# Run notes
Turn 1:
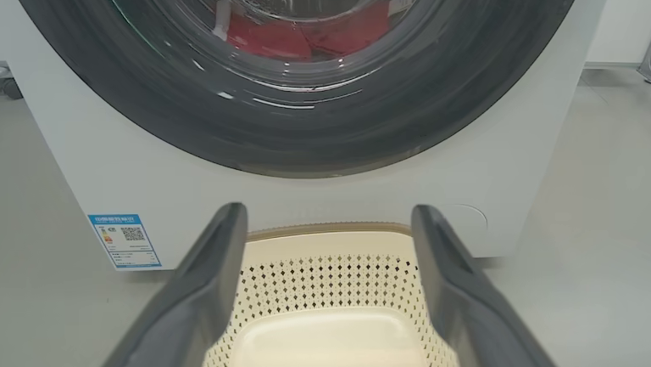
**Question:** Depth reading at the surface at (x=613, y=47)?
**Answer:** 0.952 metres

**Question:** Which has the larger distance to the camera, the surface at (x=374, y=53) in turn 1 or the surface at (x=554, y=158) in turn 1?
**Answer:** The surface at (x=554, y=158) in turn 1

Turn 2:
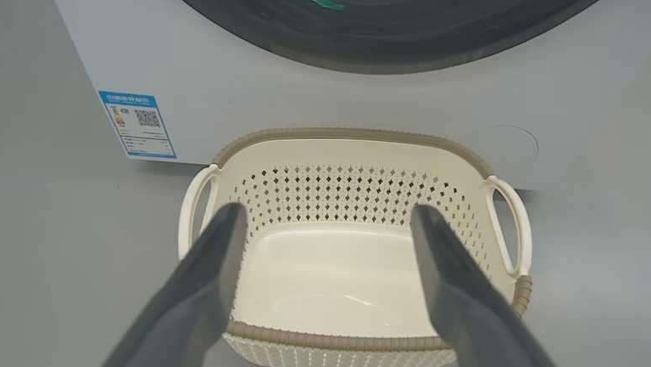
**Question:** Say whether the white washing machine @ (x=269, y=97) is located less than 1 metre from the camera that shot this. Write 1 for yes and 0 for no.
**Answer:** 1

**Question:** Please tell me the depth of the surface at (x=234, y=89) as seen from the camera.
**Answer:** 0.437 metres

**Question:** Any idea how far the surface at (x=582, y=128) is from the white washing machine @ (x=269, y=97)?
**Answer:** 0.340 metres

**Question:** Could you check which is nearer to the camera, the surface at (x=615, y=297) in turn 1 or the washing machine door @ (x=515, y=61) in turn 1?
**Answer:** The washing machine door @ (x=515, y=61) in turn 1

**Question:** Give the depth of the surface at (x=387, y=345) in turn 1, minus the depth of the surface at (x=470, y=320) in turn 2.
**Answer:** 0.438 metres

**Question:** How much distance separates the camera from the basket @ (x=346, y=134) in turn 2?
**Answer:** 0.430 metres

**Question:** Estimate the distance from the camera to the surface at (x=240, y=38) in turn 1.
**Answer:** 0.404 metres

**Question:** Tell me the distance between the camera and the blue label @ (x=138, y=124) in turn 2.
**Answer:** 0.498 metres

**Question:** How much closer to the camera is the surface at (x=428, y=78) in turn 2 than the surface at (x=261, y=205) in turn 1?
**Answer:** 0.111 metres

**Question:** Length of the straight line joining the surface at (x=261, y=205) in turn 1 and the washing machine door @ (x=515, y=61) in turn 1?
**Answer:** 0.321 metres

